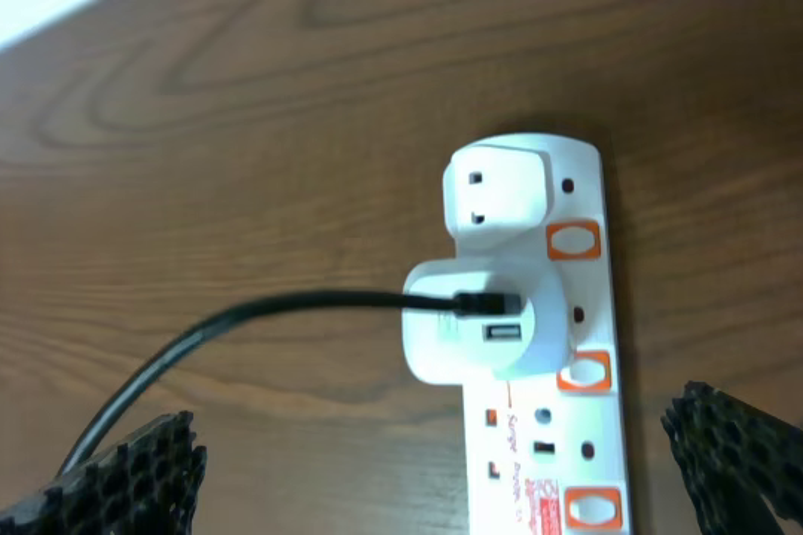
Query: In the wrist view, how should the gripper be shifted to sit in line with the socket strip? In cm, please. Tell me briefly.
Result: About 5.4 cm to the right and 8.4 cm down.
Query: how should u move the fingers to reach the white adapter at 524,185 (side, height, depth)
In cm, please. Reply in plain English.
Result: 4.6 cm to the right, 1.7 cm up and 13.0 cm forward, relative to the hand.
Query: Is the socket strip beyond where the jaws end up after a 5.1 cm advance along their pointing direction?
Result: yes
